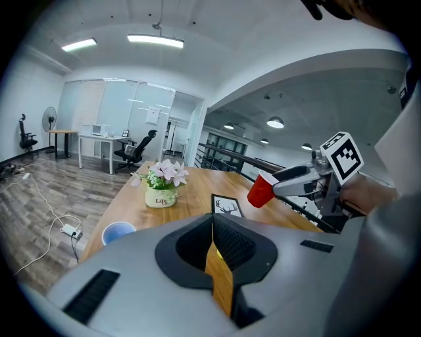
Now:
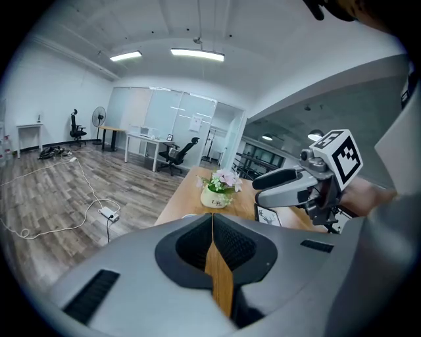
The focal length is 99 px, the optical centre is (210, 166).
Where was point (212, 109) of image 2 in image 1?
[170, 99]
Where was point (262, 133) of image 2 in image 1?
[224, 123]
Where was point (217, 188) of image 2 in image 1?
[154, 184]
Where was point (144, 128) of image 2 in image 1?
[96, 125]
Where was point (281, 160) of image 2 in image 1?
[243, 147]
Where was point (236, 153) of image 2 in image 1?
[198, 143]
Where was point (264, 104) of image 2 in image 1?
[223, 92]
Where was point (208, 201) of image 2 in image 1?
[152, 201]
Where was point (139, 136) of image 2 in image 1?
[92, 136]
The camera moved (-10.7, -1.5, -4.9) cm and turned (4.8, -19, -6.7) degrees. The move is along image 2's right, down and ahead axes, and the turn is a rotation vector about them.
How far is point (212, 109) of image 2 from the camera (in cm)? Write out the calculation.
Same point in image 1: (170, 99)
Lens distortion: too large to triangulate
Estimated depth ≈ 293.7 cm
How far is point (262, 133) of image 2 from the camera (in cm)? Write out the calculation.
Same point in image 1: (224, 123)
Lens distortion: small
Corrected for the turn = (224, 123) rotated by (-4.8, 19, 6.7) degrees = (264, 132)
Shift in x = 264 − 262 = 2 px, too small to triangulate
Estimated depth ≈ 481.0 cm
